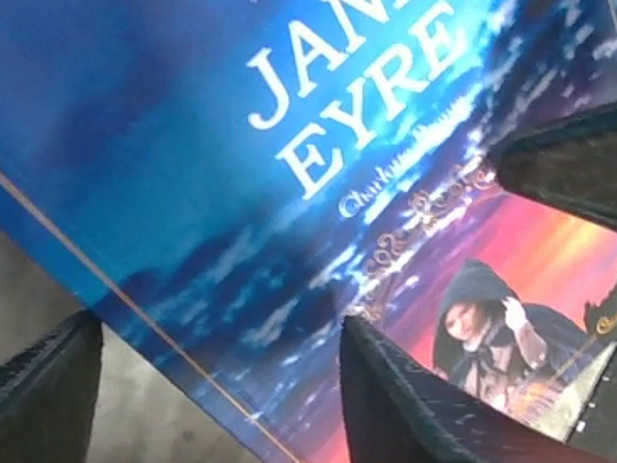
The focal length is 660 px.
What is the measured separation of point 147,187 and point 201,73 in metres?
0.023

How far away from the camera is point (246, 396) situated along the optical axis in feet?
0.490

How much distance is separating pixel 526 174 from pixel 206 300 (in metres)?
0.078

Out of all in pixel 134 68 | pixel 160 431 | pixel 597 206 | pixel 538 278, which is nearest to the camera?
pixel 134 68

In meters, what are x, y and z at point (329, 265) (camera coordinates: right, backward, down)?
(0.004, -0.149, 0.008)

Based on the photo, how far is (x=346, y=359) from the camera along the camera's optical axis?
0.463ft

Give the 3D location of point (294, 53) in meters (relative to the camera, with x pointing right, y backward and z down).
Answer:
(-0.003, -0.124, -0.033)

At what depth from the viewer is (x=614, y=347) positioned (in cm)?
30.3

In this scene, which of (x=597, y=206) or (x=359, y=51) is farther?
(x=597, y=206)

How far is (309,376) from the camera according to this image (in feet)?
0.518

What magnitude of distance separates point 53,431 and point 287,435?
70 mm

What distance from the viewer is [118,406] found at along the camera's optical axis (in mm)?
163

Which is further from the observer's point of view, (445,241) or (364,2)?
(445,241)

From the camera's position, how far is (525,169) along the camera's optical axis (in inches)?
6.07

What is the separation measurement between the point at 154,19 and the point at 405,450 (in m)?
0.078

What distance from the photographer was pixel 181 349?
5.30 inches

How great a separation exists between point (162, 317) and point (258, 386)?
33mm

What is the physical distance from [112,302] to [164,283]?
1.1cm

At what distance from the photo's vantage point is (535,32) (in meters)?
0.155

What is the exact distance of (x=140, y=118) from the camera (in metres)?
0.113

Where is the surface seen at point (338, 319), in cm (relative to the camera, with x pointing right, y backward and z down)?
(0.7, -15.7, 2.1)

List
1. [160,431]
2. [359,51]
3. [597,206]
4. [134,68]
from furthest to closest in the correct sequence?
[160,431]
[597,206]
[359,51]
[134,68]

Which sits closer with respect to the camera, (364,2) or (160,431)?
(364,2)
